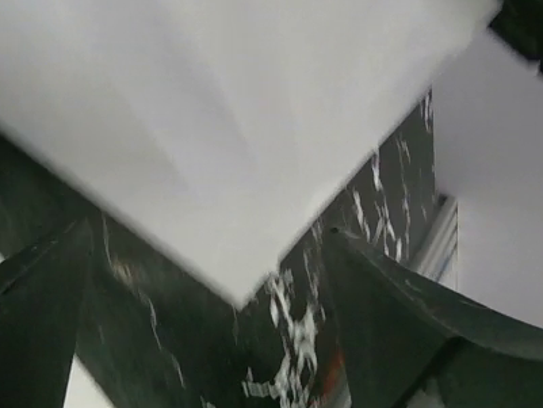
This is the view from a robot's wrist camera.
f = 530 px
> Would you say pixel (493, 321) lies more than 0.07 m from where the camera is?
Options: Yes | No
Yes
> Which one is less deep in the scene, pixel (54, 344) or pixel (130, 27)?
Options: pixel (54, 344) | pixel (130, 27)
pixel (54, 344)
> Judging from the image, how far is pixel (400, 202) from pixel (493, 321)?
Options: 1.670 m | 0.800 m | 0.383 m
0.383 m
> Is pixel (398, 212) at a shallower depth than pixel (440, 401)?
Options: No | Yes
No
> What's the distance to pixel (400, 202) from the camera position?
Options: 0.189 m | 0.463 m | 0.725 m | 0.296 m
0.463 m
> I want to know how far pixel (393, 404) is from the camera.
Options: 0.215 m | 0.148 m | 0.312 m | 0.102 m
0.102 m
